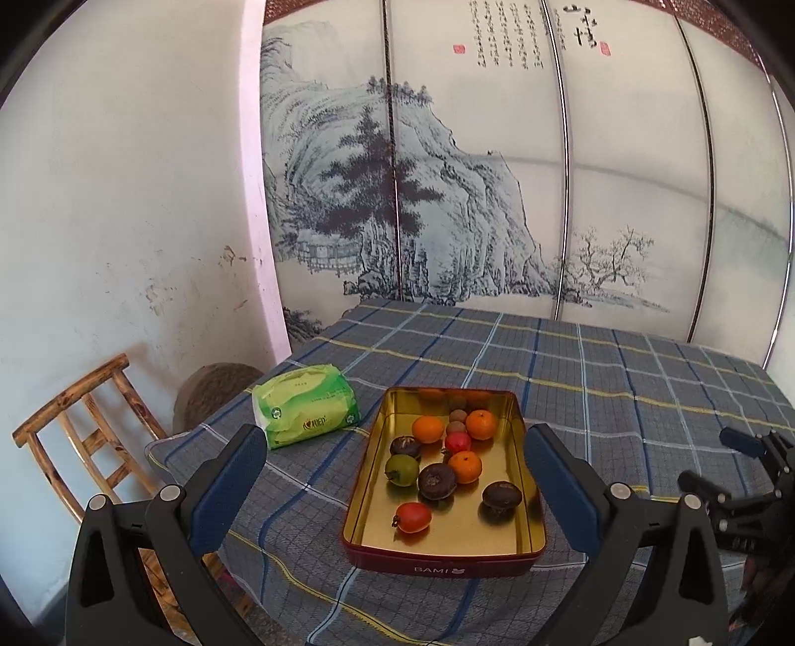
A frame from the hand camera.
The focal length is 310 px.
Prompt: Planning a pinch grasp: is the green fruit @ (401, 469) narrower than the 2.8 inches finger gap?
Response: Yes

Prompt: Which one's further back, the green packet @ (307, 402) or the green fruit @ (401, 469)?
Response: The green packet

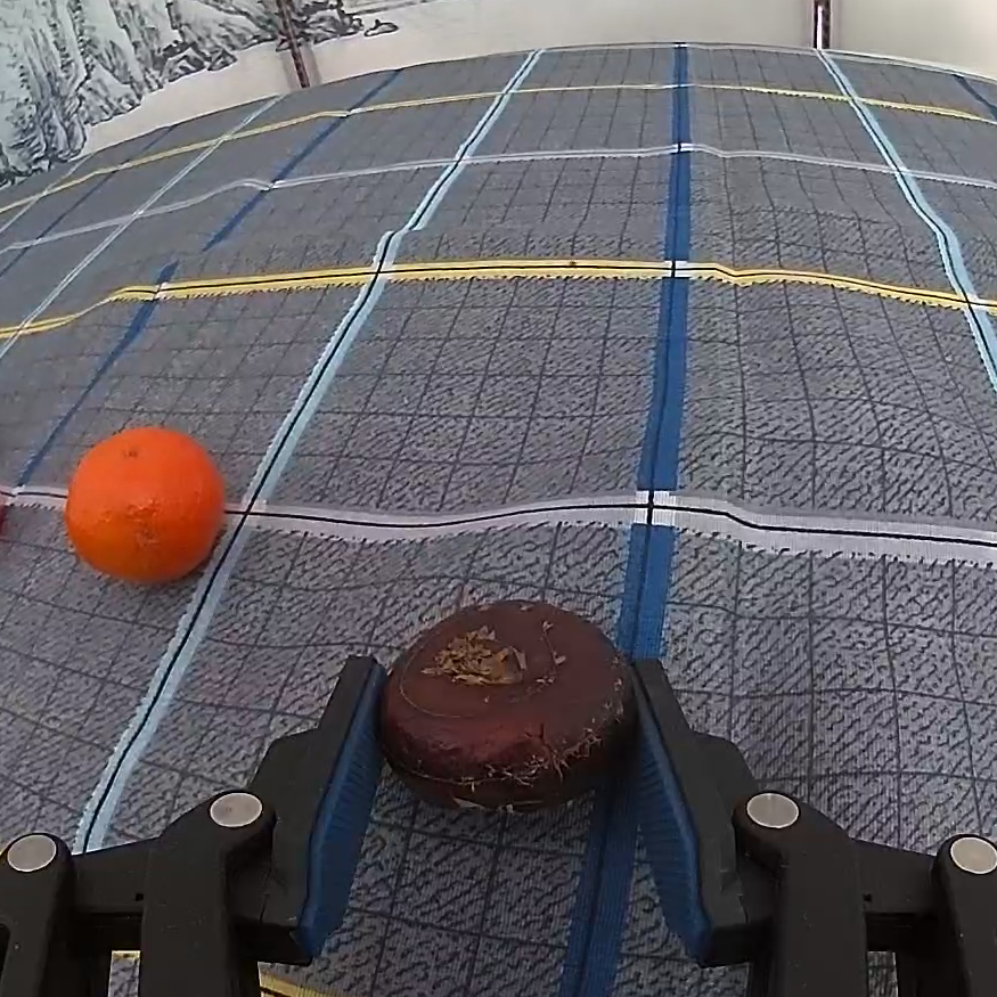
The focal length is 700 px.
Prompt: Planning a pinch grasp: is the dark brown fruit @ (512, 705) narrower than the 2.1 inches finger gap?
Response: Yes

